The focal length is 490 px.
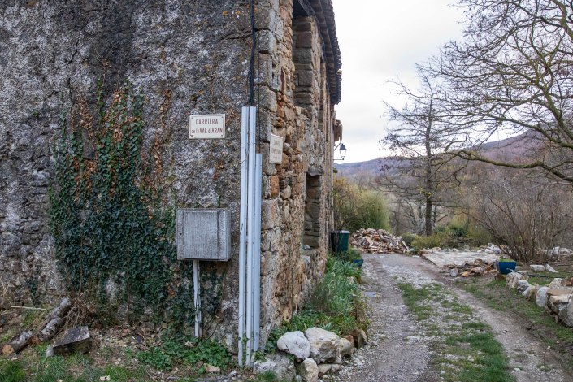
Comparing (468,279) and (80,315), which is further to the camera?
(468,279)

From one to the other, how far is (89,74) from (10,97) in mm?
1005

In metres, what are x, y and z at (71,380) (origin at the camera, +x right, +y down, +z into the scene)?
(-1.85, 1.62, 4.20)

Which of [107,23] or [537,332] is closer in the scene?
[107,23]

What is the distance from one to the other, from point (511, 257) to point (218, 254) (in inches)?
376

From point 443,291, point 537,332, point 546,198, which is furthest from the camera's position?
point 546,198

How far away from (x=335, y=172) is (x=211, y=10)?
477 inches

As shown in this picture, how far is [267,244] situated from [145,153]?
1.57 meters

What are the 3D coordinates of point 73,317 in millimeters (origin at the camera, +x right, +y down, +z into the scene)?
(-2186, 1293, 4986)

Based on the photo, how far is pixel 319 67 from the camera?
8159 mm

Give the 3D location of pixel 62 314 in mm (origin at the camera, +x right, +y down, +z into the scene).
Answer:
(-2307, 1267, 5008)

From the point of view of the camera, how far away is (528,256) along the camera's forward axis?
11.6 metres

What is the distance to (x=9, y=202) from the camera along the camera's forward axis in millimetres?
5284

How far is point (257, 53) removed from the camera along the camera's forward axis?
186 inches

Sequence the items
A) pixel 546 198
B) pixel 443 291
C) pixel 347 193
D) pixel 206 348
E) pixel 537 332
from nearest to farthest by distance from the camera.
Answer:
pixel 206 348 < pixel 537 332 < pixel 443 291 < pixel 546 198 < pixel 347 193

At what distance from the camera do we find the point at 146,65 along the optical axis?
493 cm

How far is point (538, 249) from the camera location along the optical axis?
452 inches

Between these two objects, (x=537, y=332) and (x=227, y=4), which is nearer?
(x=227, y=4)

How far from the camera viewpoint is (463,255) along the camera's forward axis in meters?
15.0

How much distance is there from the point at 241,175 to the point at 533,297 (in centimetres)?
588

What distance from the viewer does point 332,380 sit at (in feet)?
16.2

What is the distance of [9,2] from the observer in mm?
5221

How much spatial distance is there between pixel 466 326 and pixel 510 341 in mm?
751
